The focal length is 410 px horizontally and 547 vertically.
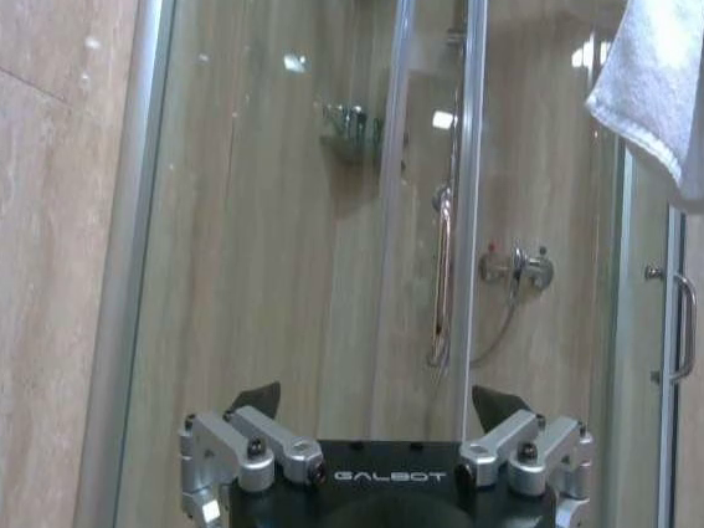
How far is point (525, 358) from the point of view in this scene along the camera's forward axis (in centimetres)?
110.5

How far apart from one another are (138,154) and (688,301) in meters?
0.884

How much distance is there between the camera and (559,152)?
1.125 meters

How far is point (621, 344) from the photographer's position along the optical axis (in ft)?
3.339

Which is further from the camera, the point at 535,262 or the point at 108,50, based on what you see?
the point at 535,262

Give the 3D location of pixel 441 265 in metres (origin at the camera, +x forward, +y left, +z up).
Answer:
(0.449, -0.098, -0.001)

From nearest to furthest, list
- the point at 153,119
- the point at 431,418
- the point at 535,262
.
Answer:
the point at 431,418 → the point at 153,119 → the point at 535,262

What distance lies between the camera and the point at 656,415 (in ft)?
2.280

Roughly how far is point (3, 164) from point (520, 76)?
1.176m

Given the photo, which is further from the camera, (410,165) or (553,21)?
(553,21)

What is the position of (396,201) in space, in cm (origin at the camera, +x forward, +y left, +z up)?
(45.6, -4.9, 5.2)

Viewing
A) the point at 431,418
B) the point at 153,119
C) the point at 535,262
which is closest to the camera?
the point at 431,418

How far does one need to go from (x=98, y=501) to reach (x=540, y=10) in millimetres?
1323

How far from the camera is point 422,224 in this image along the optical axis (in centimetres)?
45.8

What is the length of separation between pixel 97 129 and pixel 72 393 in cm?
25.1

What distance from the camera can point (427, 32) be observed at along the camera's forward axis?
1.547 ft

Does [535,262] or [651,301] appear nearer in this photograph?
[651,301]

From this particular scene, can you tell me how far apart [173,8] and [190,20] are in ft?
0.101

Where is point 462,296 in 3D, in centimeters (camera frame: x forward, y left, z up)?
(45.7, -12.4, -2.7)

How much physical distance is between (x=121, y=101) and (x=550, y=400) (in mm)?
1080

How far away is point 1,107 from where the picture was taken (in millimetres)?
425

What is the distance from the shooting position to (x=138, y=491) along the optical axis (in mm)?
552

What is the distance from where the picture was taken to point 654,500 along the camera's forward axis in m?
0.672
